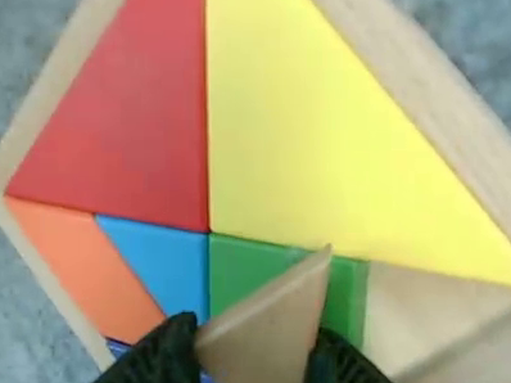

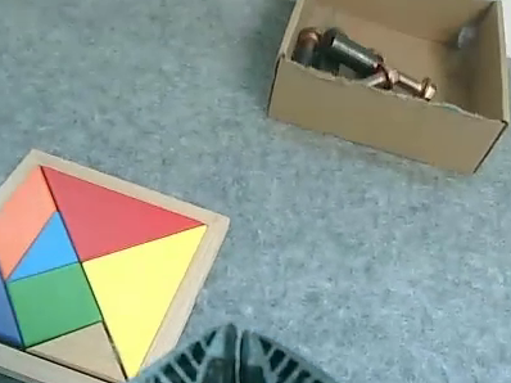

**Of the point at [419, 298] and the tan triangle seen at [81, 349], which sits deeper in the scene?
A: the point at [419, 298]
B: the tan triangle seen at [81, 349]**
A: the point at [419, 298]

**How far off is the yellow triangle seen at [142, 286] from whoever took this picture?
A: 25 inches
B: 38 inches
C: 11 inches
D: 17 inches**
C: 11 inches

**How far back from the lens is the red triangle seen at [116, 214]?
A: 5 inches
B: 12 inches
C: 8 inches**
B: 12 inches

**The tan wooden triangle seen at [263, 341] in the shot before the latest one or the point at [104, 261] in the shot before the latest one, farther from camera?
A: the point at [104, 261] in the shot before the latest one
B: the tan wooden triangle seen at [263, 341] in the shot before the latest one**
A: the point at [104, 261] in the shot before the latest one

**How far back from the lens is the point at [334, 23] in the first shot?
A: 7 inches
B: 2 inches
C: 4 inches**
C: 4 inches

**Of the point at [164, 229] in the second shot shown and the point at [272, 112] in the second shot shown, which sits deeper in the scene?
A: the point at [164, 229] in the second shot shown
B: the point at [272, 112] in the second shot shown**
B: the point at [272, 112] in the second shot shown

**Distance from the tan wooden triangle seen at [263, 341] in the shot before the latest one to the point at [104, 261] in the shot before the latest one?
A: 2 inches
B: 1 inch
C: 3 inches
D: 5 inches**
A: 2 inches

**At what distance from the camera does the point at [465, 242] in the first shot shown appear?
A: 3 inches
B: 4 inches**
B: 4 inches

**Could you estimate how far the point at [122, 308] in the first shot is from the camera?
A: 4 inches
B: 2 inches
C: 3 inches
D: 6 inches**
D: 6 inches

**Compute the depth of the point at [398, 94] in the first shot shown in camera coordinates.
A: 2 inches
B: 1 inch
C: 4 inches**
C: 4 inches

